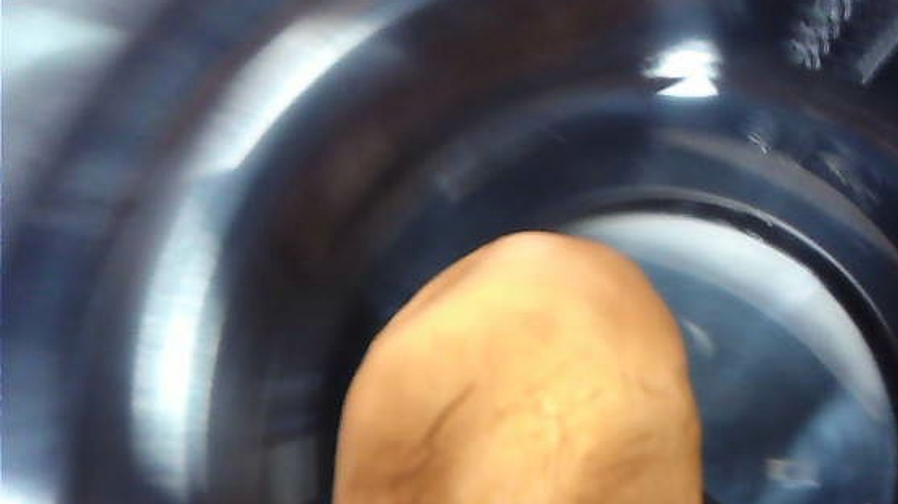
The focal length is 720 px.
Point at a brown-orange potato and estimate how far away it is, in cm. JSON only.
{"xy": [515, 498], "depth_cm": 8.4}
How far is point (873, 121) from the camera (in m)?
0.163
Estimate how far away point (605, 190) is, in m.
0.200
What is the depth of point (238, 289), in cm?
14.9
